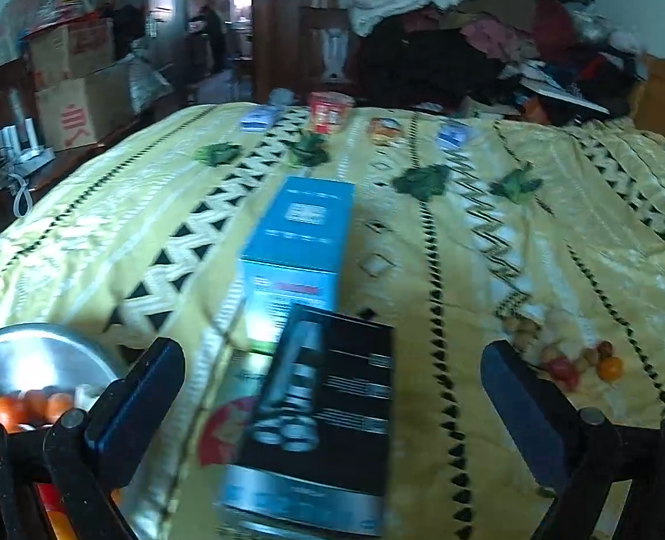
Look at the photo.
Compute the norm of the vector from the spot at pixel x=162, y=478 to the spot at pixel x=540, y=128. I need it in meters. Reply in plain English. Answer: Measured point to point, the spot at pixel x=162, y=478 and the spot at pixel x=540, y=128 are 1.499 m apart.
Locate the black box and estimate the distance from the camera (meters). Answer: x=319, y=422, 0.218 m
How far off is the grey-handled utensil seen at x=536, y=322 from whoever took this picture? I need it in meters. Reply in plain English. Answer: No grey-handled utensil in view, so I can't say.
